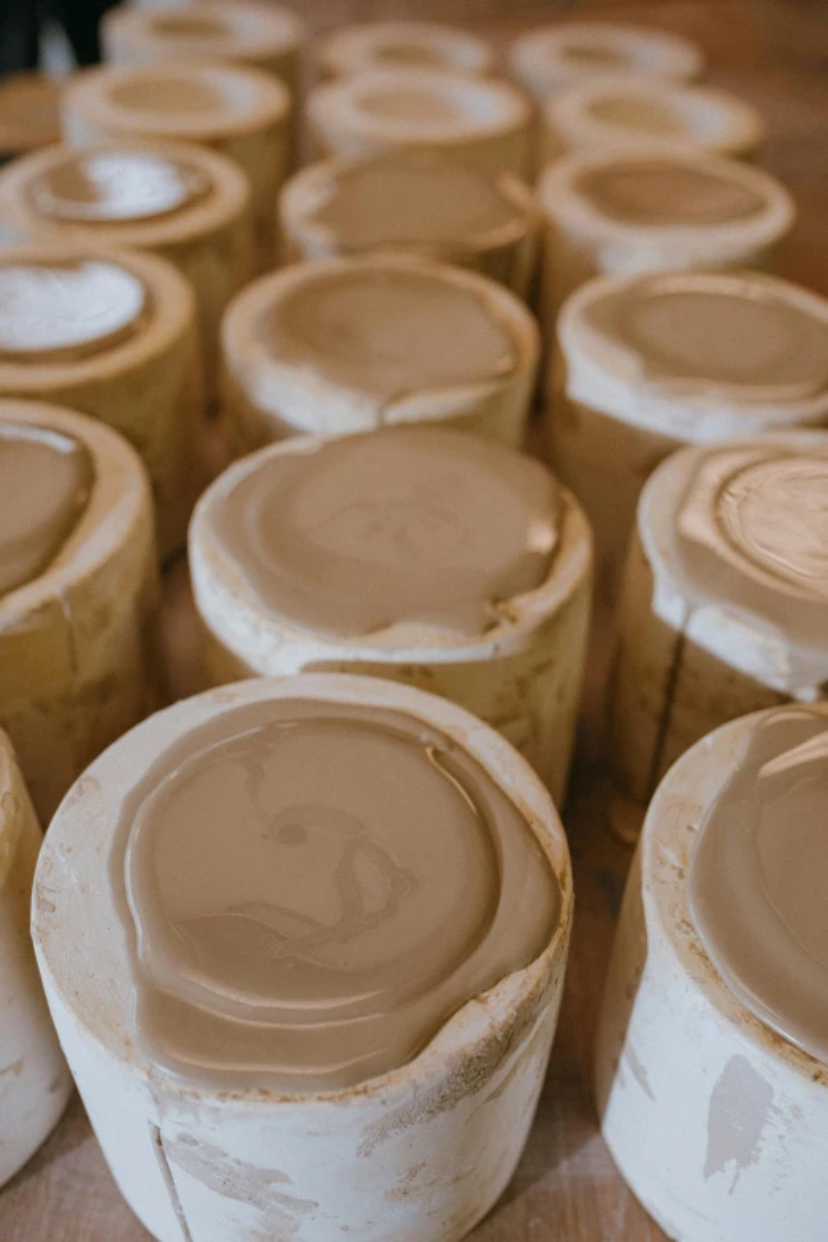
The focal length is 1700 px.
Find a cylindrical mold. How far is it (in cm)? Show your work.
Location: (419, 521)
Opposite edges: (200, 508), (584, 641)
Span in the image = sqrt((584 - 200)**2 + (641 - 508)**2) = 406 px
True span ~ 15.0 cm
Distance from the camera = focal length * true span / span in the image = 1700 * 15.0 / 406 = 62.8 cm
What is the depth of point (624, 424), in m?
0.751
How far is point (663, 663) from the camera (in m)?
0.646
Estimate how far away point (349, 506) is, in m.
0.643
